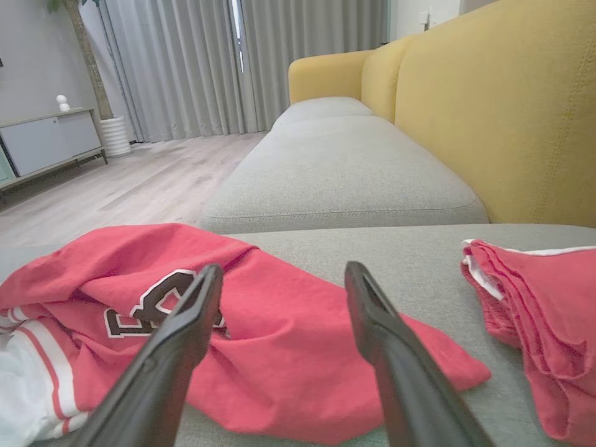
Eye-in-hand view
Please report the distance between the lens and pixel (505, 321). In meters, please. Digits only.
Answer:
0.197
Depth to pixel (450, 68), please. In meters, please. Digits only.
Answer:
0.820
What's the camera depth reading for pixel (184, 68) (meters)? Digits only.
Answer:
3.411
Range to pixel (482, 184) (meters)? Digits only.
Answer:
0.612
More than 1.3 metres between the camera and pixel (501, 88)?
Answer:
no
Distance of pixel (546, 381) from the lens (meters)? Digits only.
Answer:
0.161
